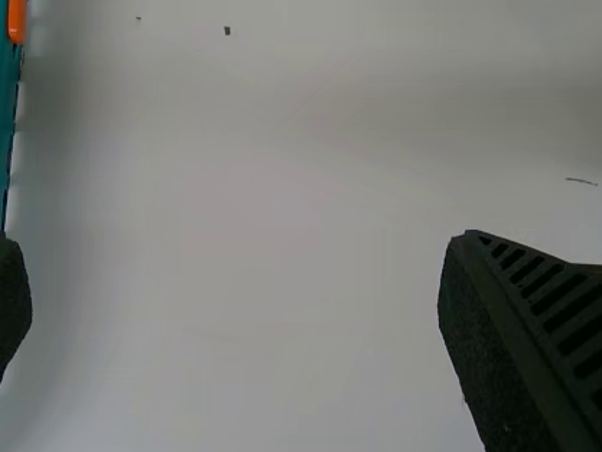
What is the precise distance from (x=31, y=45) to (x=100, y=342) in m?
0.19

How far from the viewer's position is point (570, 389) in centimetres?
7.5

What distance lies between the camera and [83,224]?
1.079ft

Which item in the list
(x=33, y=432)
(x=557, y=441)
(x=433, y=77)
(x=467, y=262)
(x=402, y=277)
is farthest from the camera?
(x=433, y=77)

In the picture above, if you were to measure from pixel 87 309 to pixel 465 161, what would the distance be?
0.838ft

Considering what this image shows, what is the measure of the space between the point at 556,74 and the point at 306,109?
0.602ft

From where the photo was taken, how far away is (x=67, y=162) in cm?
33.4

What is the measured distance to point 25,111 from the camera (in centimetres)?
33.5

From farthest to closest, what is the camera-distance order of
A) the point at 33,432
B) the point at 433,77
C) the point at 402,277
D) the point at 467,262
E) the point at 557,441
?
the point at 433,77
the point at 402,277
the point at 33,432
the point at 467,262
the point at 557,441

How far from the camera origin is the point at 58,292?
1.050ft

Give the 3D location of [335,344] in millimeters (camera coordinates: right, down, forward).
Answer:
(20, 70, 341)

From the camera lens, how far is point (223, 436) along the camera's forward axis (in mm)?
321

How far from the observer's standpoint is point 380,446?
33.4 centimetres

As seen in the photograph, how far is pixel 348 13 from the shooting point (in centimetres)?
38.4

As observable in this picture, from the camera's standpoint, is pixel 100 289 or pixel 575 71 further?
pixel 575 71

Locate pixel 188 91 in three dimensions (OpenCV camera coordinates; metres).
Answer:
(-0.072, -0.086, 0.355)

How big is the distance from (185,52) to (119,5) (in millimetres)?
55

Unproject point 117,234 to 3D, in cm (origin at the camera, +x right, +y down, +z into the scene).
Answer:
(-10.9, 0.5, 33.1)

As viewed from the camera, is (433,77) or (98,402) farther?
(433,77)

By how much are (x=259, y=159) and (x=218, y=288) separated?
84mm

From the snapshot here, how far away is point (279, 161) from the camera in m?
0.36

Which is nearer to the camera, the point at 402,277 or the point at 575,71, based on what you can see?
the point at 402,277

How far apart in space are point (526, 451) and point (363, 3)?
360mm
